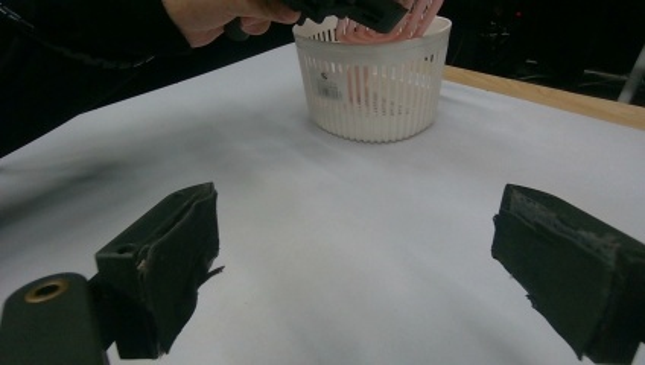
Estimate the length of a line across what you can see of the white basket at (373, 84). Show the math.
True size ≈ 13.7 cm
Edges: (303, 82), (441, 79)
Apparent size = sqrt((441 - 303)^2 + (82 - 79)^2) = 138 px
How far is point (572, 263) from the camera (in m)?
0.066
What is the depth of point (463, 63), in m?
1.508
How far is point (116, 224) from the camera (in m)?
0.283
